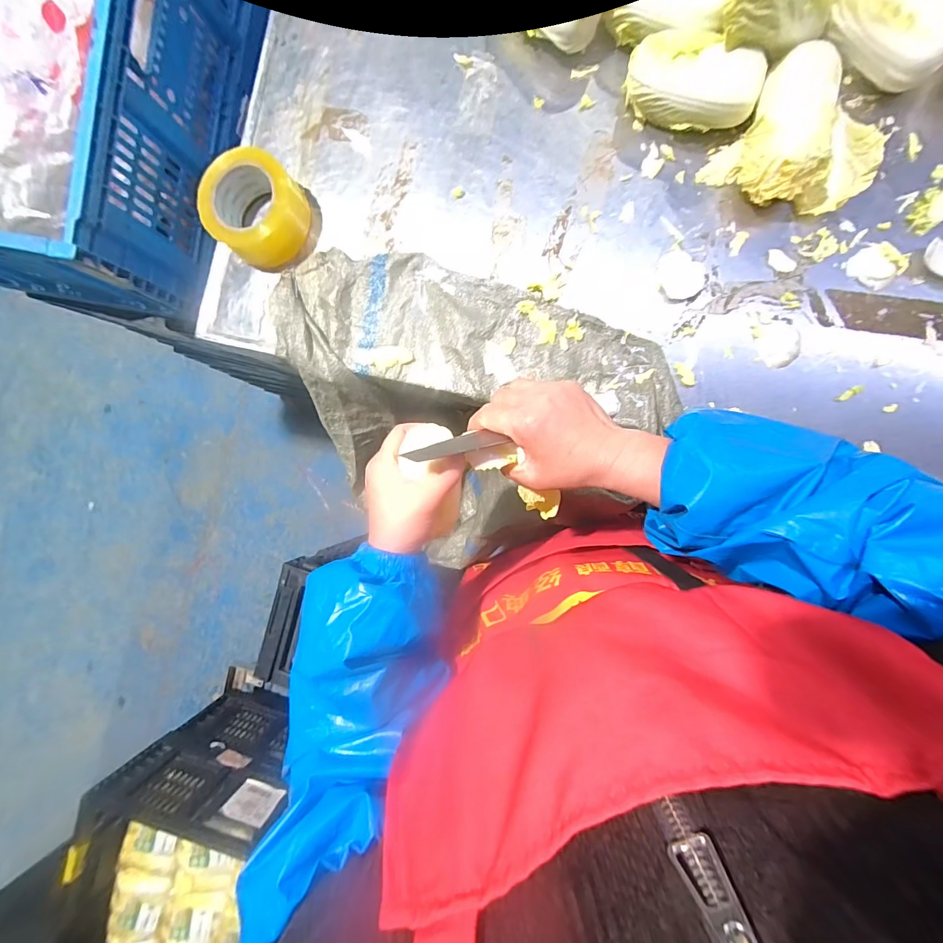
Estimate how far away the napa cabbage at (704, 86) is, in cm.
45.8
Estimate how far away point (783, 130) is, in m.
0.412
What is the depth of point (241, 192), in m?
0.493
